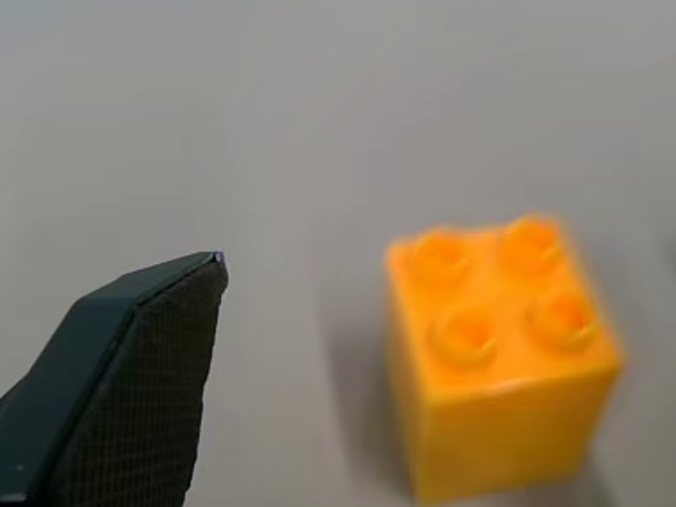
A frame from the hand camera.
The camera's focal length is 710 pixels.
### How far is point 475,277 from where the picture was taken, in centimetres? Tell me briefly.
That's 12cm.

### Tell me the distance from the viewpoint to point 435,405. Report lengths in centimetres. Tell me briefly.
About 10cm.

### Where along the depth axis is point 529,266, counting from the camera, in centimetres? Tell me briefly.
12cm or so.

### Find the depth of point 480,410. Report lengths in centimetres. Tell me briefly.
Roughly 11cm from the viewpoint.

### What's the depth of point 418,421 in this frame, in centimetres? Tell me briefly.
Its depth is about 11cm.

